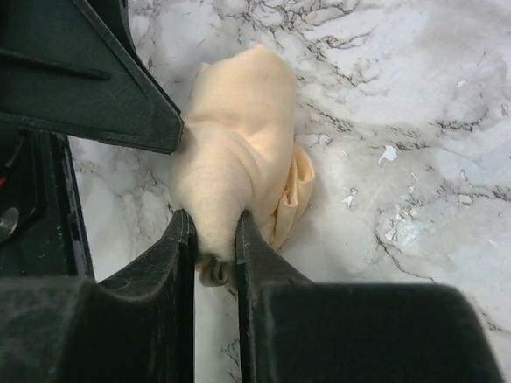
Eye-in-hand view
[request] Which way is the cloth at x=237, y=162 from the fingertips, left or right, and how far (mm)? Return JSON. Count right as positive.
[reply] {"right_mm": 7}
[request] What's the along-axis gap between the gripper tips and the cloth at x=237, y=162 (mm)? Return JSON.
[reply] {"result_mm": 9}
